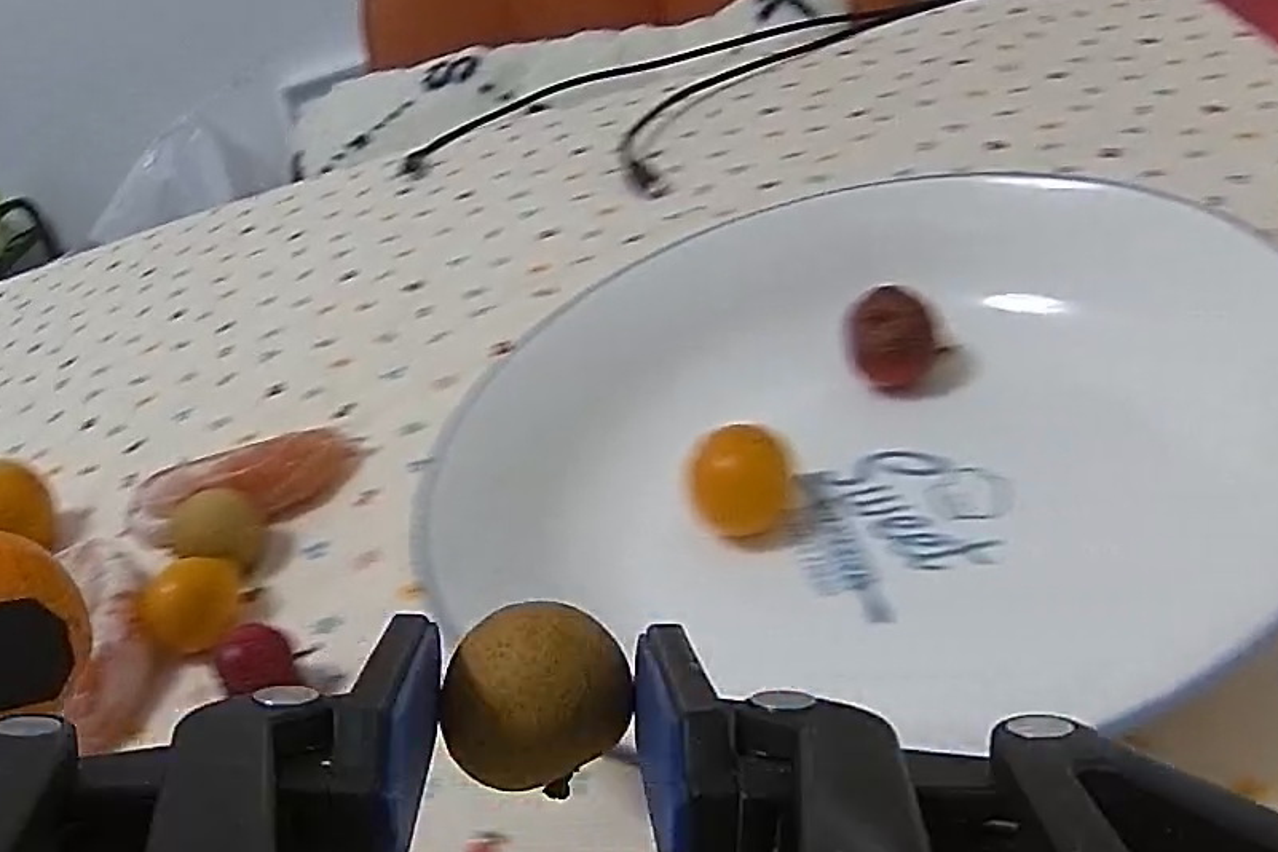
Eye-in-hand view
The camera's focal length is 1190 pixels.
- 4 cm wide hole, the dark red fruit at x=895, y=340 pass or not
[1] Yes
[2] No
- [1]
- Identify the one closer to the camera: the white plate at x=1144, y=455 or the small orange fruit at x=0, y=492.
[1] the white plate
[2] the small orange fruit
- [1]
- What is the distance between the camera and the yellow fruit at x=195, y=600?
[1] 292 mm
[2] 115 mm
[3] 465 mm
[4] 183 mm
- [1]
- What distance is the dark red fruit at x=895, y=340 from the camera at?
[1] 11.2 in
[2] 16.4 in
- [1]
